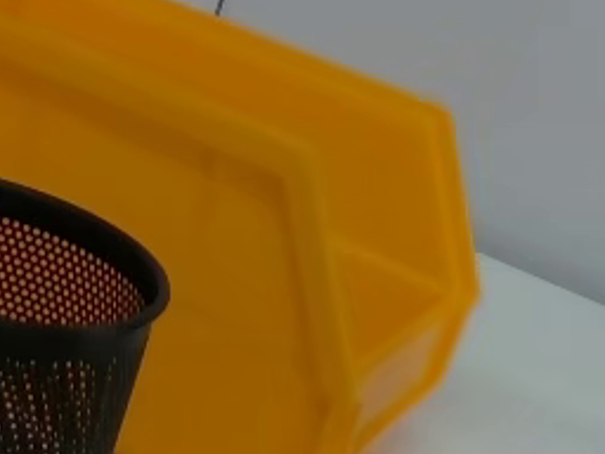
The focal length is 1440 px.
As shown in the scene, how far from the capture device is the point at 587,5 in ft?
2.650

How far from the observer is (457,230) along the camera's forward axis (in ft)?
1.713

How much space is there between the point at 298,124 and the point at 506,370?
186mm

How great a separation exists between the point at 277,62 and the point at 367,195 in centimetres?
5.9

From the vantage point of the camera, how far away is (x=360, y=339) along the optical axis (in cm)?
52.5

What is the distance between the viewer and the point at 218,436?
1.411 feet

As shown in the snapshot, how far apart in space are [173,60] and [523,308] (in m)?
0.282

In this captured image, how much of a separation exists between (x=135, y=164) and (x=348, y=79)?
0.429 ft

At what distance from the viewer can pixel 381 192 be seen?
522 mm

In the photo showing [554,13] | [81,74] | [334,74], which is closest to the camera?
[81,74]

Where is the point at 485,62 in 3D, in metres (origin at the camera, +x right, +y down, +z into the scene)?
(0.105, -0.095, 0.833)

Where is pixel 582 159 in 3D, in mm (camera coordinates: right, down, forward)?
(158, -38, 823)

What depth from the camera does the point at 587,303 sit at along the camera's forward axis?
2.606 ft

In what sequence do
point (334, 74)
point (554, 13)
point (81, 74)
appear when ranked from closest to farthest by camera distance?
point (81, 74) → point (334, 74) → point (554, 13)

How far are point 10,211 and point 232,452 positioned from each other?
0.390 feet

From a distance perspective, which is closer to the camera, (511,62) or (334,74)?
(334,74)

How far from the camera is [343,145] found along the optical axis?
524 millimetres

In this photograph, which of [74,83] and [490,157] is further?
[490,157]

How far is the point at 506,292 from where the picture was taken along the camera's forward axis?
2.511 feet

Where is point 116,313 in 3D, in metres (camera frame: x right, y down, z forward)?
(-0.044, 0.021, 0.341)

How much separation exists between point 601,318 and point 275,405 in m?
0.396

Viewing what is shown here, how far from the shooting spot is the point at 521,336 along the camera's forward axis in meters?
0.704
